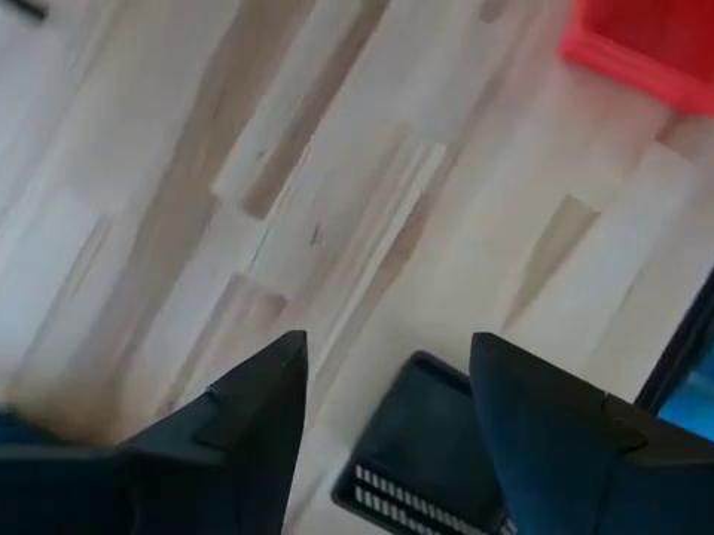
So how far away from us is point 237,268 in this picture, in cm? Approx. 34.6 cm
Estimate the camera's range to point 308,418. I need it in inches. Approx. 14.1 in
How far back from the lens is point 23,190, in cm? Approx. 32.9 cm
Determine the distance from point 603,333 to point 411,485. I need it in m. Approx. 0.190 m
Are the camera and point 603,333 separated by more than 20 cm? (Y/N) Y
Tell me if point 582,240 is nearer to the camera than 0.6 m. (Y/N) Y
